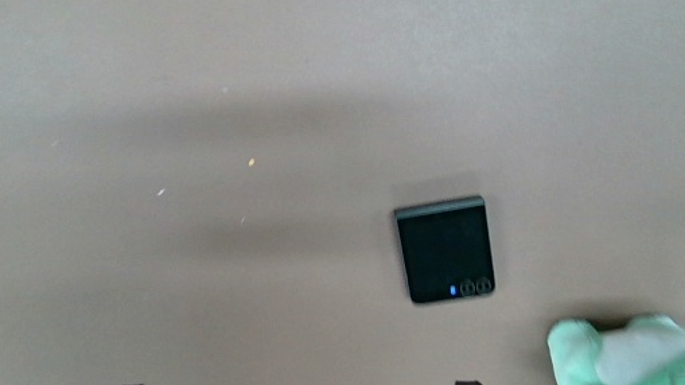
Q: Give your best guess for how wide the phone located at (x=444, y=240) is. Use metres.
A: 0.070 m
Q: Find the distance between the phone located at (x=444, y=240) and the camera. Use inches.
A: 16.6 in
